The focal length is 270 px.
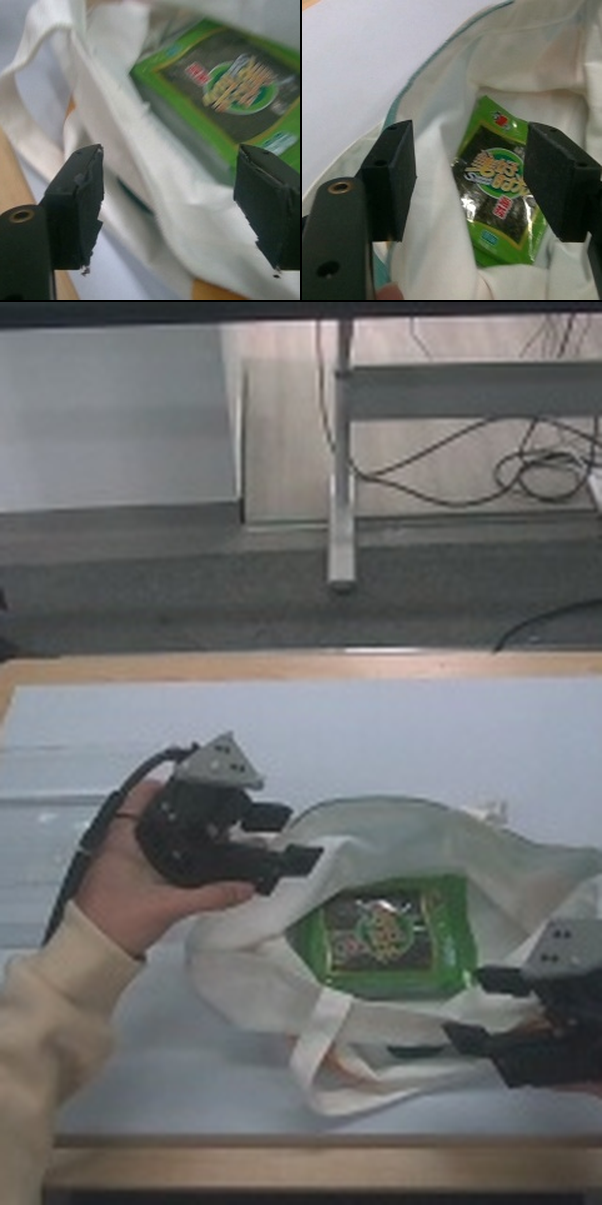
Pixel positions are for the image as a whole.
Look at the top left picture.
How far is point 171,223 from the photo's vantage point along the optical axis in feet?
0.472

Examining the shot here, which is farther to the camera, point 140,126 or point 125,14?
point 125,14

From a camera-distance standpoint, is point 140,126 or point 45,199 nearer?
point 45,199

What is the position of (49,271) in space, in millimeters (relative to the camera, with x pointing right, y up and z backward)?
(-19, -23, -51)

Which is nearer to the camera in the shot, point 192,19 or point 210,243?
point 210,243

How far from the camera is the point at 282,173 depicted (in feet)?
0.257

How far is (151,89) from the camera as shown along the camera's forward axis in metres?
0.201

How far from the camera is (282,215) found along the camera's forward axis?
0.071m

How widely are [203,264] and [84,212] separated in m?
0.087

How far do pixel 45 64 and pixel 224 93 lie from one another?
17.7cm

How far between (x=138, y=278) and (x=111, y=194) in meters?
0.053

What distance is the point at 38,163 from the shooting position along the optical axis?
19.5cm

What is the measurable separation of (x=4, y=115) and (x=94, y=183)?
0.123 meters

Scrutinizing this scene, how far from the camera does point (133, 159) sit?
15.0 cm

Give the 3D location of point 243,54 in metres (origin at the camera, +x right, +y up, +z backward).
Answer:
(0.073, 0.075, -0.213)

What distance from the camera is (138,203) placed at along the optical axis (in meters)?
0.175

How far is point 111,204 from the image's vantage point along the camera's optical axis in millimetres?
174
